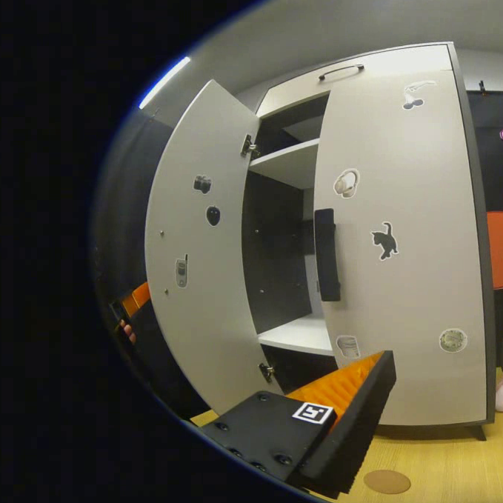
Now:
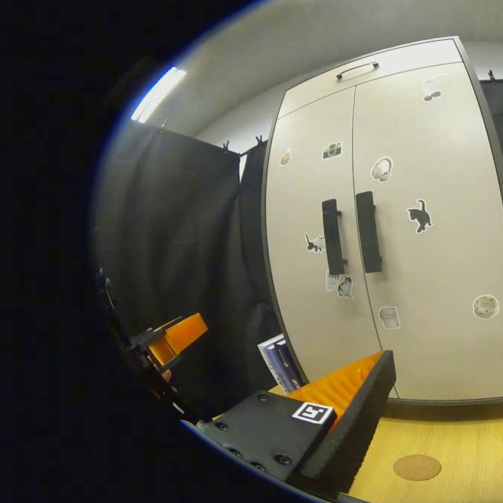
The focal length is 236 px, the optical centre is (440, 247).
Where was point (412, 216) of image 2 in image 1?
[376, 240]
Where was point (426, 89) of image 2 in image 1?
[408, 96]
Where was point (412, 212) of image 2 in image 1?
[376, 235]
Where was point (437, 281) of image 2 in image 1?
[400, 312]
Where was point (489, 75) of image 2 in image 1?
[479, 86]
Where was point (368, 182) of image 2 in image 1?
[330, 197]
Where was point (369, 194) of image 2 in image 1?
[329, 211]
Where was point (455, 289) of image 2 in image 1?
[419, 320]
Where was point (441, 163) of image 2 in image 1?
[413, 180]
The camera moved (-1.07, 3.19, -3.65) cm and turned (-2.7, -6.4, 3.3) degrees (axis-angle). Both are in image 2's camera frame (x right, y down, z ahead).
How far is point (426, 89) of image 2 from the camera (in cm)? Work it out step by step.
Same point in image 1: (408, 96)
Lens distortion: too large to triangulate
Depth ~ 37.5 cm
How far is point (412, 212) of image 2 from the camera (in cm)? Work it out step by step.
Same point in image 1: (376, 235)
Lens distortion: too large to triangulate
Depth ~ 38.5 cm
